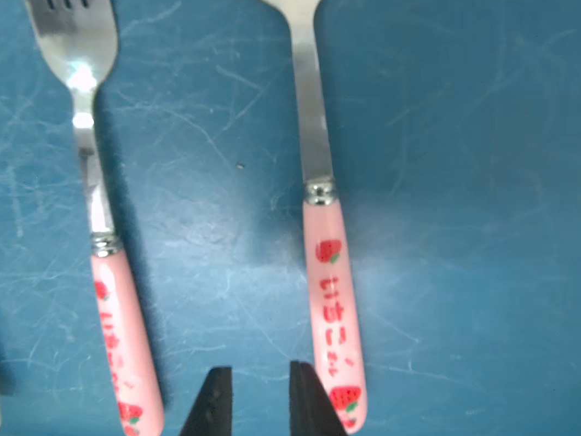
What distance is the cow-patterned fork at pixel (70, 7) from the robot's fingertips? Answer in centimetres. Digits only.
11
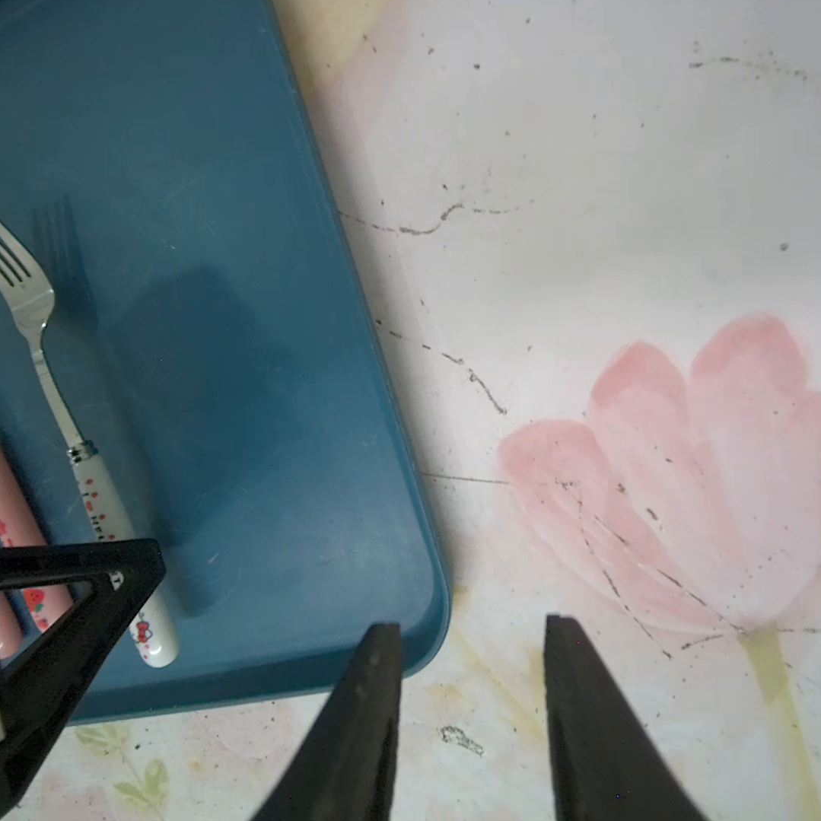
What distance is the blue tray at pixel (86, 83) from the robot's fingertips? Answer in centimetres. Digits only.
22
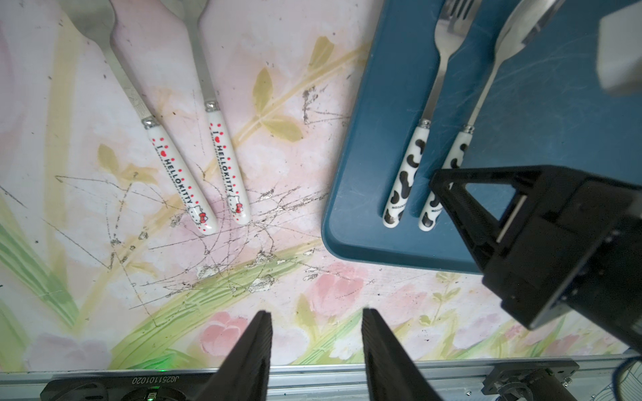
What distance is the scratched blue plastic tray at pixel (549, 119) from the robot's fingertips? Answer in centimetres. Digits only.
24
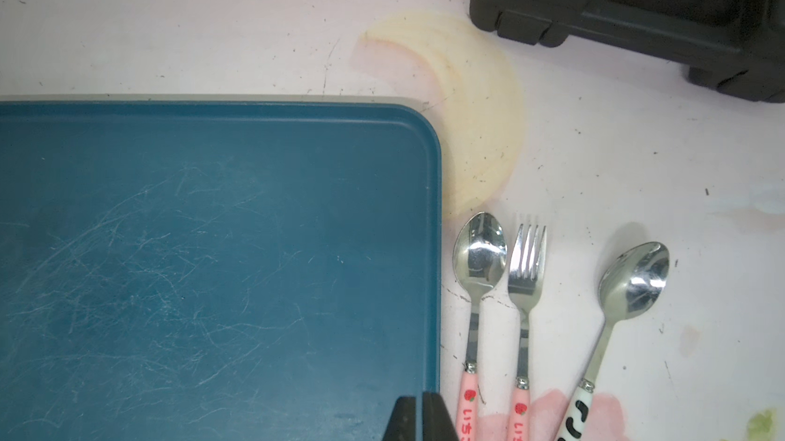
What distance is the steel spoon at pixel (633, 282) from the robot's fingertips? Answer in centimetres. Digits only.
18
